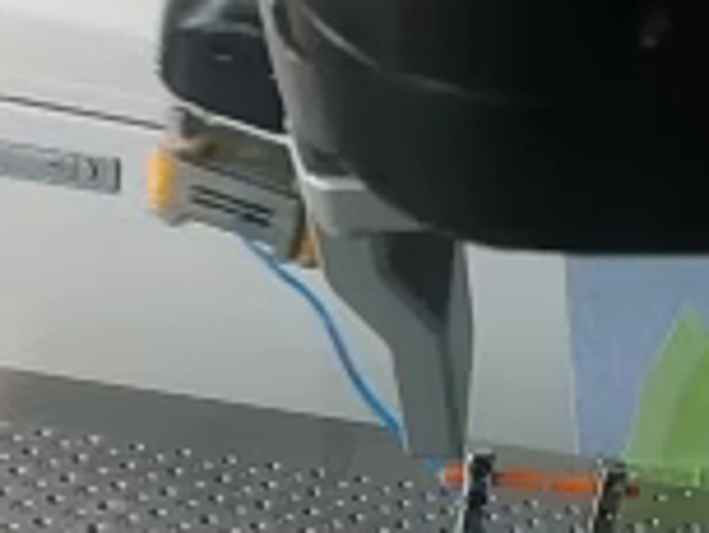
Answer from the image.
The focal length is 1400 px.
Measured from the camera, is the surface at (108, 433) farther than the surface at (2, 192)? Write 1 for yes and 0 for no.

0

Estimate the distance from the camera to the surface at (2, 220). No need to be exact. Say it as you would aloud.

One hundred seventeen centimetres

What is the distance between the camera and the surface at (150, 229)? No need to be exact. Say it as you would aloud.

One hundred sixteen centimetres

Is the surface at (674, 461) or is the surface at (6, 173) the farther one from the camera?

The surface at (6, 173)

